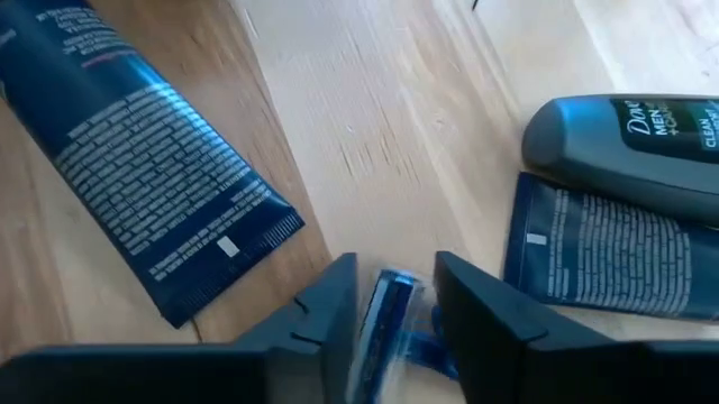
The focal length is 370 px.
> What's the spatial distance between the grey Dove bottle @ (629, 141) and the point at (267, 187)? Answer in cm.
about 11.2 cm
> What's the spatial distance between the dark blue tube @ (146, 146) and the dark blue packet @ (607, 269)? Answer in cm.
about 14.2 cm
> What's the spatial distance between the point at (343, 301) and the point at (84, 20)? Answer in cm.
about 9.3 cm
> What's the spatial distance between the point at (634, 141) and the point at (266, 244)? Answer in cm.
about 11.7 cm
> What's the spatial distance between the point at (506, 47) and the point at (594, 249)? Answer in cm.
about 8.3 cm
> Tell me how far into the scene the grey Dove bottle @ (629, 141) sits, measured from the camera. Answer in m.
about 0.112 m
